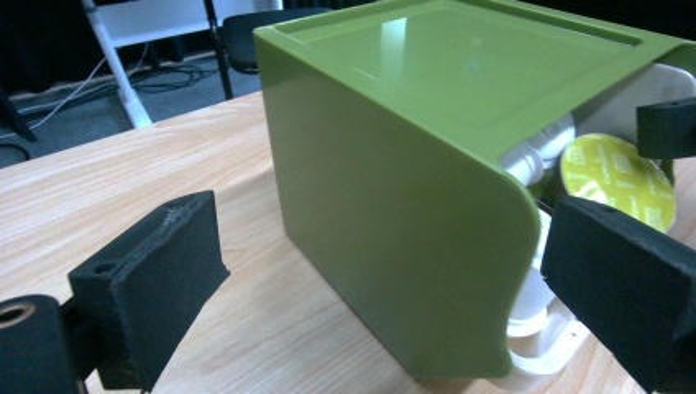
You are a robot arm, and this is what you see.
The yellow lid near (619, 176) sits 15.9cm from the camera.
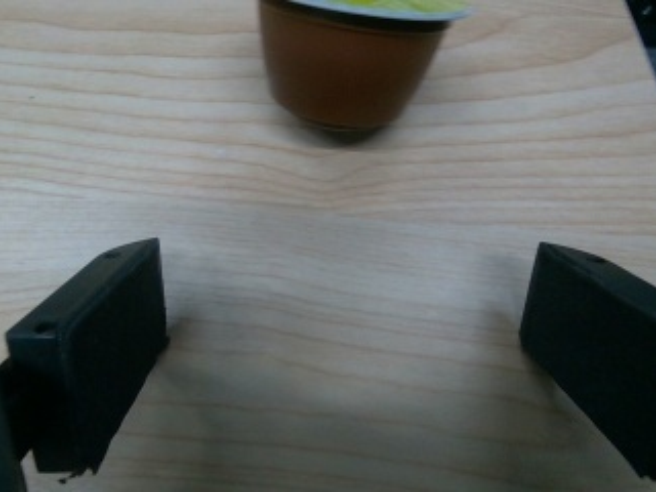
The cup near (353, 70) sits 10.3cm from the camera.
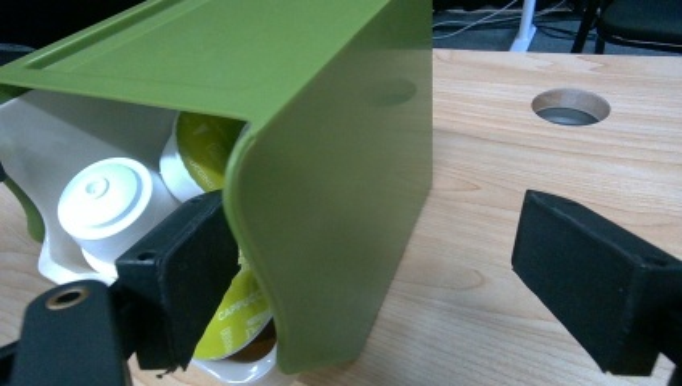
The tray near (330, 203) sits 10.3cm from the camera.
